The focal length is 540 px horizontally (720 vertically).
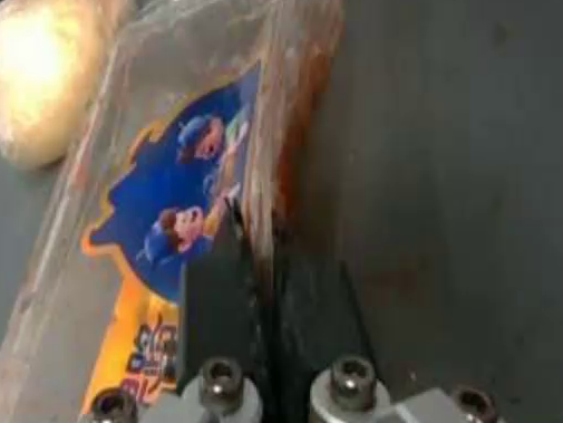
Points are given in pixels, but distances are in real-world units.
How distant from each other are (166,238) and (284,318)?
0.06m

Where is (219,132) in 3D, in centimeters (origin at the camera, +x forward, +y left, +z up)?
(17.0, 2.0, 1.8)

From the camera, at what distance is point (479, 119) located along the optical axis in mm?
141

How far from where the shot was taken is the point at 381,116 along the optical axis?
6.41 inches

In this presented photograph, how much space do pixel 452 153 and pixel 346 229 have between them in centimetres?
2.9

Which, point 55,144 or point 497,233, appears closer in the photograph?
point 497,233

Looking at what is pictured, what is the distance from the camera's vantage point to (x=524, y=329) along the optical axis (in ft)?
0.36

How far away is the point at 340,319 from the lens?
0.11m

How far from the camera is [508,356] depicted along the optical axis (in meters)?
0.11

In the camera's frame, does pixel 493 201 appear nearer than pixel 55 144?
Yes

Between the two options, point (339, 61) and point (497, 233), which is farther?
point (339, 61)

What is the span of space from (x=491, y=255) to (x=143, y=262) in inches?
3.75

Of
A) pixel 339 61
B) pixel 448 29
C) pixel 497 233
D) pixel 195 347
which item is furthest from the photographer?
pixel 339 61

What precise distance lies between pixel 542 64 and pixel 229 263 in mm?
83

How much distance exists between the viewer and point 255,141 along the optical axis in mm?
148

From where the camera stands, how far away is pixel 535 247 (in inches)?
4.60

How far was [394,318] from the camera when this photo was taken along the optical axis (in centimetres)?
12.7

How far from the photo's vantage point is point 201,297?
109mm

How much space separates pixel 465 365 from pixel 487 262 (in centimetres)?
1.8

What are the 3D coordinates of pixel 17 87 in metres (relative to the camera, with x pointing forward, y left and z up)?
(0.277, 0.142, 0.050)

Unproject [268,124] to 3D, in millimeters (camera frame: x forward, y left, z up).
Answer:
(148, 4, 17)

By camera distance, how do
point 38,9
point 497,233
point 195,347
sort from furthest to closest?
1. point 38,9
2. point 497,233
3. point 195,347
